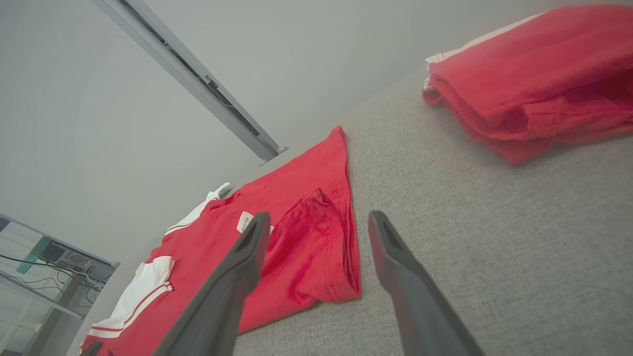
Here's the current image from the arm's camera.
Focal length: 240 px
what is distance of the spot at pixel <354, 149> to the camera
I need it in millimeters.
287 mm
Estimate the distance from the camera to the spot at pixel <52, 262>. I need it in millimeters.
1094 mm
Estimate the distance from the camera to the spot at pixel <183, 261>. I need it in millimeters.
342 mm
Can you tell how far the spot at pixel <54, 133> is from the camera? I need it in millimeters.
649 mm
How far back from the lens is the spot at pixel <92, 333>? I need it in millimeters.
320 mm
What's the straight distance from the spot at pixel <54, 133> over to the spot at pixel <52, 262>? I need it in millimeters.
862 mm
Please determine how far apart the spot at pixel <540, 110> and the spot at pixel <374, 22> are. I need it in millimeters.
487 mm
